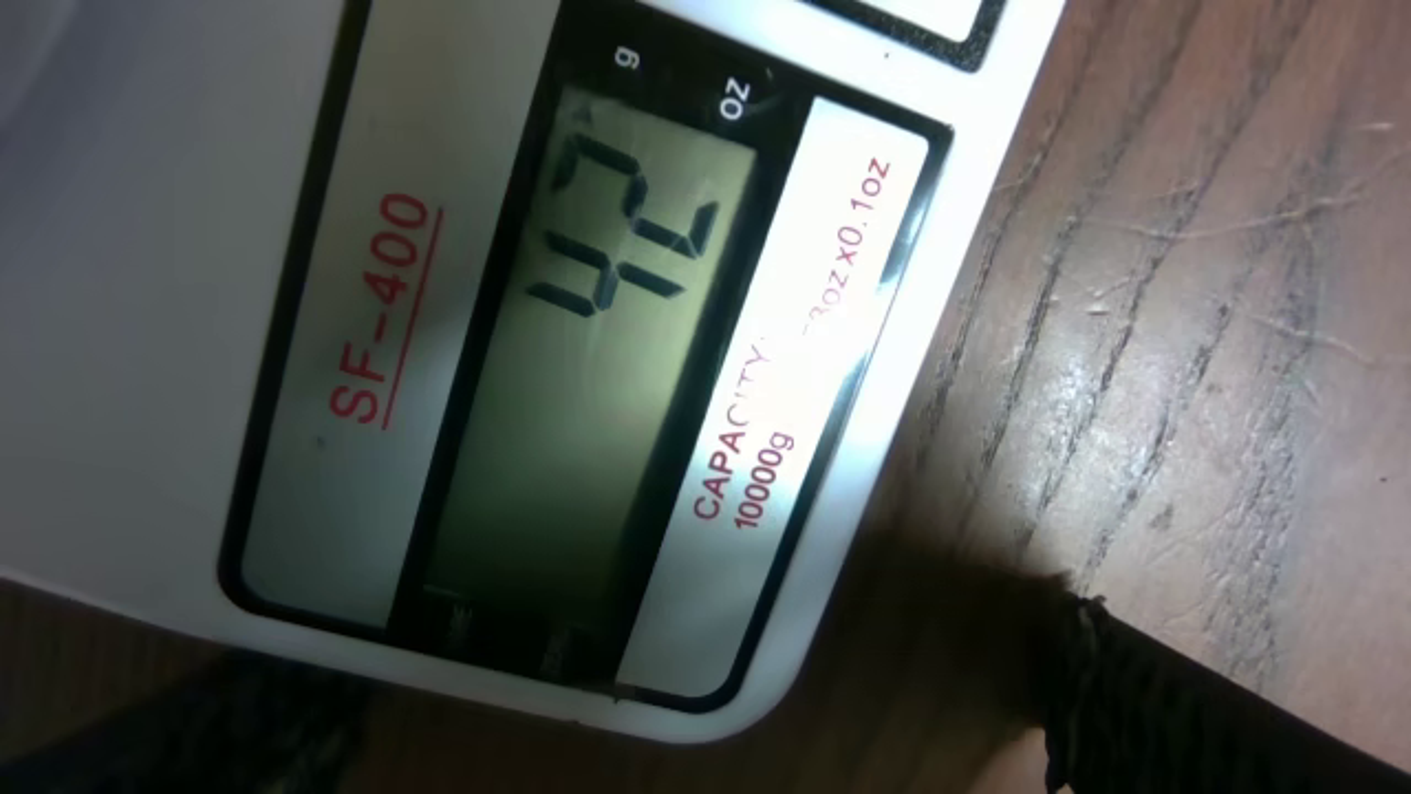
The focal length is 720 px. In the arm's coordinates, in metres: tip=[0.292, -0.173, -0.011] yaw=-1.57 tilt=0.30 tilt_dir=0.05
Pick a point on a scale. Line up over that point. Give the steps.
Scale: pixel (477, 274)
Going straight down, the gripper lands at: (702, 651)
Offset right in the image ≈ -0.022 m
Offset up in the image ≈ 0.049 m
Image right, in the arm's axes = (cos(yaw), sin(yaw)) = (cos(-1.57), sin(-1.57)) = (0.001, -1.000)
Image up, in the arm's axes = (-sin(yaw), cos(yaw)) = (1.000, 0.001)
Move = offset right * image right + offset up * image up = -0.022 * (0.001, -1.000) + 0.049 * (1.000, 0.001) = (0.049, 0.022) m
Target = tip + move = (0.292, -0.173) + (0.049, 0.022) = (0.341, -0.151) m
Length of the move = sqrt(0.049^2 + 0.022^2) = 0.054 m
Lined up already (within 0.02 m)? 0.054 >= 0.02, so no
